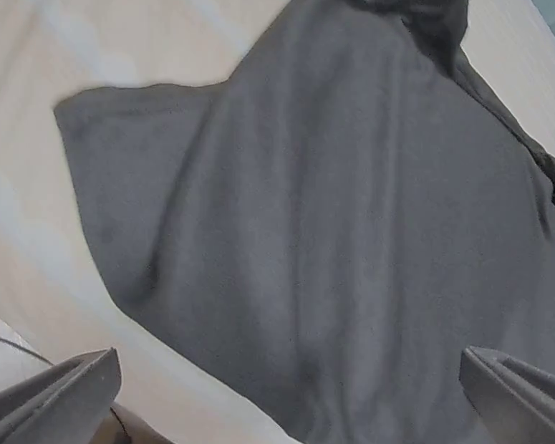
Question: Identify whichever of pixel (194, 111) and pixel (480, 192) lies farther from the camera.
Answer: pixel (480, 192)

Question: Could you work out the distance between pixel (536, 384) and pixel (194, 111)?
Answer: 6.2 in

Question: What is the depth value of pixel (119, 272)?
Answer: 5.3 in

Question: Say how far pixel (167, 395) is from pixel (28, 134).
Answer: 4.7 in

Question: Which is the far one, pixel (536, 384) or pixel (167, 395)?
Answer: pixel (167, 395)

Question: Give me the range from the camera to pixel (28, 134).
Answer: 5.0 in

Question: Would you say pixel (59, 54) lies more than 2.3 in from where the camera is?
Answer: yes

